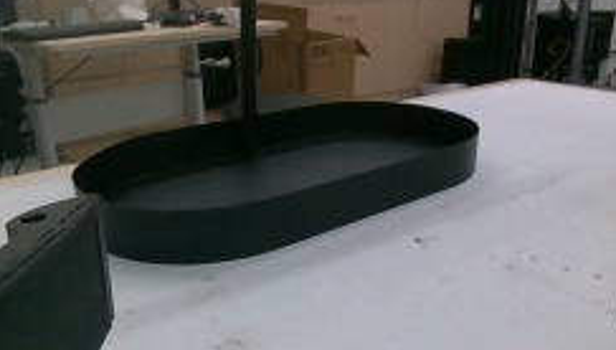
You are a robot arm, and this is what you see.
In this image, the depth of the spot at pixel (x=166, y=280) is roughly 0.27 meters.
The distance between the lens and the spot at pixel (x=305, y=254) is 0.29 meters.
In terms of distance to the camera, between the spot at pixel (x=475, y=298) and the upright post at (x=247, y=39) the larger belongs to the upright post at (x=247, y=39).
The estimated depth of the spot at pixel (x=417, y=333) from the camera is 0.22 meters.
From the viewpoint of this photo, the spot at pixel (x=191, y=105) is 2.10 meters away.
